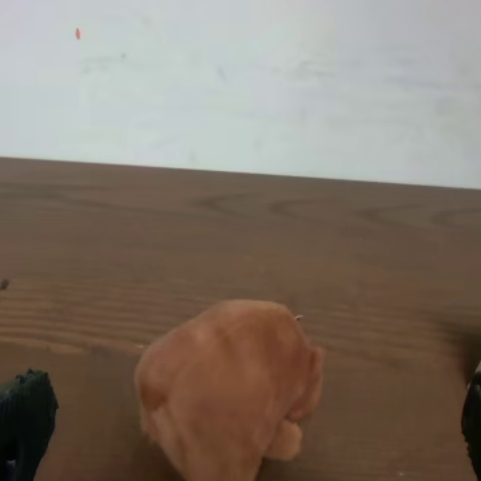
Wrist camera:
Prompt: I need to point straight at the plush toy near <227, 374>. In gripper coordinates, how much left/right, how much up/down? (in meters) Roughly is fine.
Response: 0.01 meters to the left, then 0.08 meters down

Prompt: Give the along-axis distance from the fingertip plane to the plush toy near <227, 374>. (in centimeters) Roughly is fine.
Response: 9 centimeters

